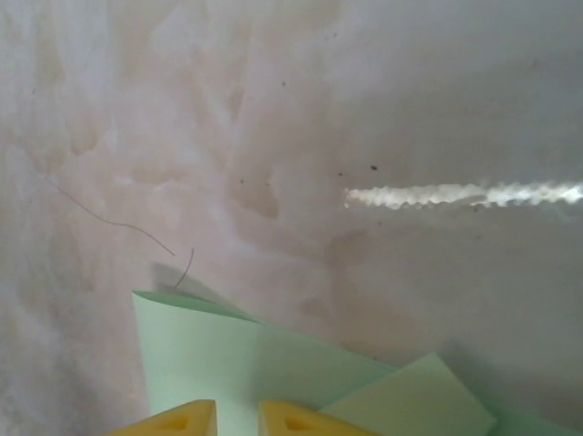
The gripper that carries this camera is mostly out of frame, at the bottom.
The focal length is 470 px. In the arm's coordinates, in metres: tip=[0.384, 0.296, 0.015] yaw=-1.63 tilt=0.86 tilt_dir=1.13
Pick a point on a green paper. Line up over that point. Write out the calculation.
Green paper: pixel (419, 407)
Where the gripper would land: (261, 410)
Gap right in the image ≈ 0.034 m
Gap up in the image ≈ 0.014 m
Image right, in the arm's axes = (cos(yaw), sin(yaw)) = (cos(-1.63), sin(-1.63)) = (-0.059, -0.998)
Image up, in the arm's axes = (-sin(yaw), cos(yaw)) = (0.998, -0.059)
Move = gap right × image right + gap up × image up = 0.034 × (-0.059, -0.998) + 0.014 × (0.998, -0.059) = (0.012, -0.035) m
Goal = tip + move = (0.384, 0.296) + (0.012, -0.035) = (0.396, 0.261) m
Distance to move = √(0.012² + (-0.035)²) = 0.037 m
Lined up already (within 0.02 m)? 0.037 ≥ 0.02, so no
